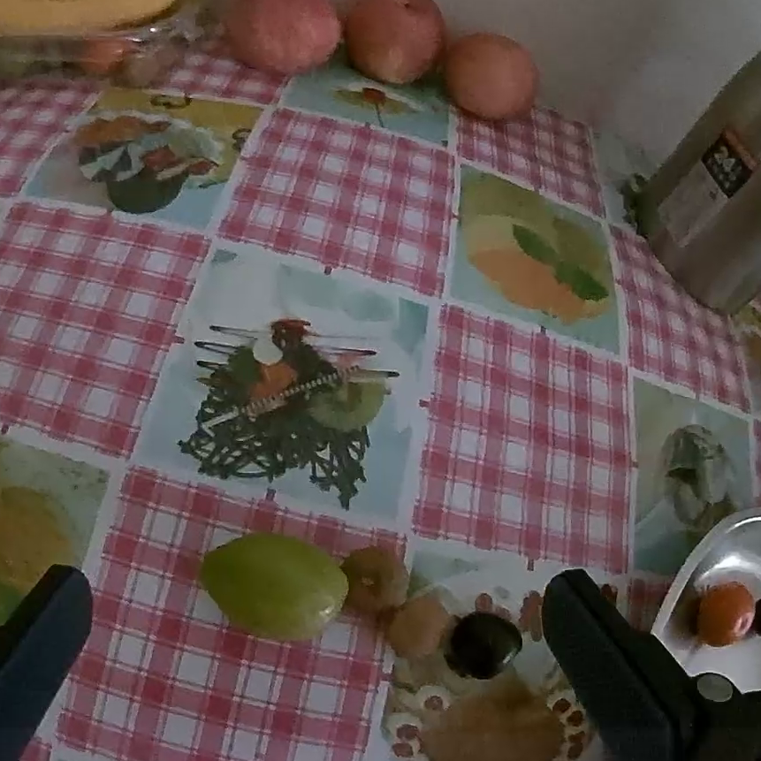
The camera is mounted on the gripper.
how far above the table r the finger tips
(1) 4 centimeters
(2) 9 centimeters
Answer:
(2)
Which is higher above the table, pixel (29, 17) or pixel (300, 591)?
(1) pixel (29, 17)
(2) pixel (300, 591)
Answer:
(1)
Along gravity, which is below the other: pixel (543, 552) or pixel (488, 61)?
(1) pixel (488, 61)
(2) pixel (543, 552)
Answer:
(2)
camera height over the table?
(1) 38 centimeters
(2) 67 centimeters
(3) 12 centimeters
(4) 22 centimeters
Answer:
(4)
